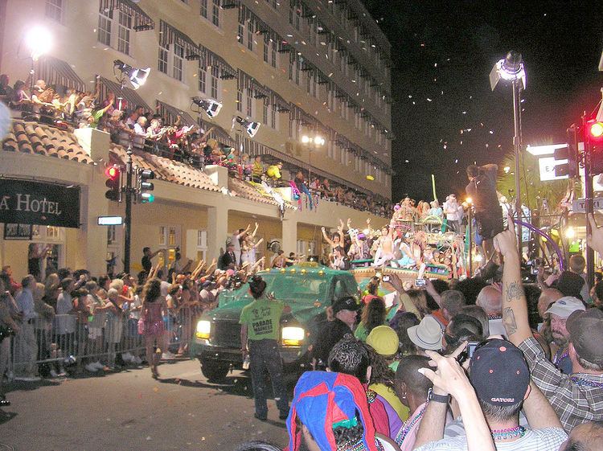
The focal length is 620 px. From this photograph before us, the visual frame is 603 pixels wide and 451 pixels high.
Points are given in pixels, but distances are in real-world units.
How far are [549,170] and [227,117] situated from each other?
46.8 ft

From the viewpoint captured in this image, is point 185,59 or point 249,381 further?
point 185,59

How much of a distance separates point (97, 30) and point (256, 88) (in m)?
10.7

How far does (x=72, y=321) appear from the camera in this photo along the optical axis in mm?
10984

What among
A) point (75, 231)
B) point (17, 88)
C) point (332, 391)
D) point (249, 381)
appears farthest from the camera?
point (75, 231)

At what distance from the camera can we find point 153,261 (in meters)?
22.0

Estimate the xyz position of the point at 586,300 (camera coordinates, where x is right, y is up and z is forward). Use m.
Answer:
(3.96, -1.04, 8.62)

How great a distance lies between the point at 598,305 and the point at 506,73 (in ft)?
29.9

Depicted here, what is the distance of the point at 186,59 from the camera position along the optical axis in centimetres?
2347

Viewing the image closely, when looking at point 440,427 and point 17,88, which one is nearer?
point 440,427

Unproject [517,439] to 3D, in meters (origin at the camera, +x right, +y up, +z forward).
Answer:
(0.88, -0.87, 2.53)

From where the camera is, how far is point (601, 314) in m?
3.35

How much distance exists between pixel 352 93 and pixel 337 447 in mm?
43165

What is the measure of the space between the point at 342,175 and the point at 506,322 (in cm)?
3876

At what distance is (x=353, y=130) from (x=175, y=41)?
24.5m

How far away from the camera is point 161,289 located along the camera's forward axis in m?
12.3

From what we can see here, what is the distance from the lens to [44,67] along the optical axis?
1592cm

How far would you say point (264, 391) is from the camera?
7.79 m

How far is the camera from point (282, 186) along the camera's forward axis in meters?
28.2

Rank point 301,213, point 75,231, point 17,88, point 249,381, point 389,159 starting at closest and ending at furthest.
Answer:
point 249,381
point 17,88
point 75,231
point 301,213
point 389,159

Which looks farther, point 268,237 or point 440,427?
point 268,237

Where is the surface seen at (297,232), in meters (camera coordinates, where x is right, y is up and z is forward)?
(-0.21, -0.41, 35.19)

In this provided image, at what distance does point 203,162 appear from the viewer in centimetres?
2028
